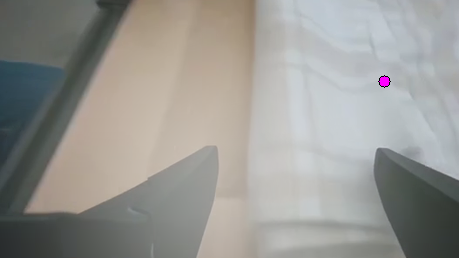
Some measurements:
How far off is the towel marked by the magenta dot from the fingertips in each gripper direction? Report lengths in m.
0.050 m right, 0.015 m up, 0.053 m forward
